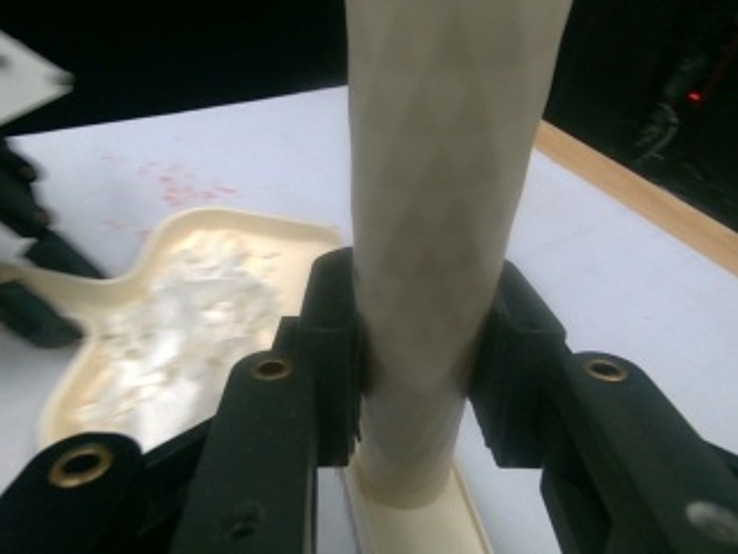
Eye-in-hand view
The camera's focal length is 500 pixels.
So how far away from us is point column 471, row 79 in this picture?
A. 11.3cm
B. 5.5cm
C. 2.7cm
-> B
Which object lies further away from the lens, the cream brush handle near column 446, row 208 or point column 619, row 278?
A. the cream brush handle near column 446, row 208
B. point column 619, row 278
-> B
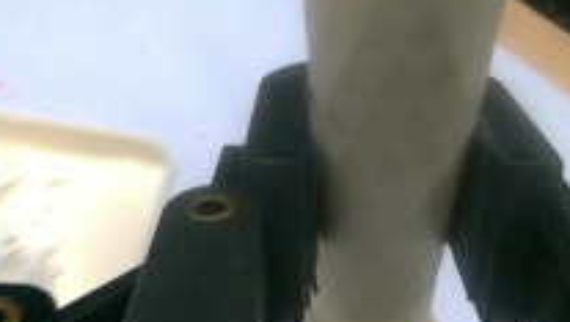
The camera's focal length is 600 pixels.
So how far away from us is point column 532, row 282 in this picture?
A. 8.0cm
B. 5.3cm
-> A
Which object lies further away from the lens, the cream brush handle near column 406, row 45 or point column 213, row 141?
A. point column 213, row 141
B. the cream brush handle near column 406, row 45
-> A
